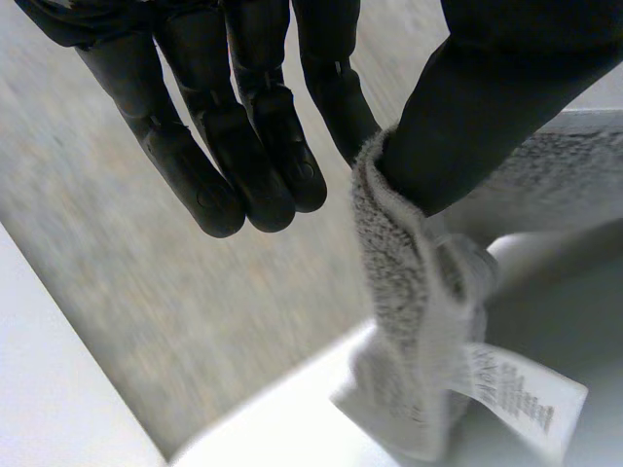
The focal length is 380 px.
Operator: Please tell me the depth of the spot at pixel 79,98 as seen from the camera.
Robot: 0.549 m.
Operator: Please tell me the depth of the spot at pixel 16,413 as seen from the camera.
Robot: 0.371 m.
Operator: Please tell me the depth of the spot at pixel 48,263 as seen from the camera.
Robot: 0.536 m.
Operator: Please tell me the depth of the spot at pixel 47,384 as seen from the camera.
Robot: 0.427 m.
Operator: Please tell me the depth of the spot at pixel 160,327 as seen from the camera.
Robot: 0.561 m.
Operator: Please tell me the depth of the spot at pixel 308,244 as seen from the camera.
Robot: 0.587 m.
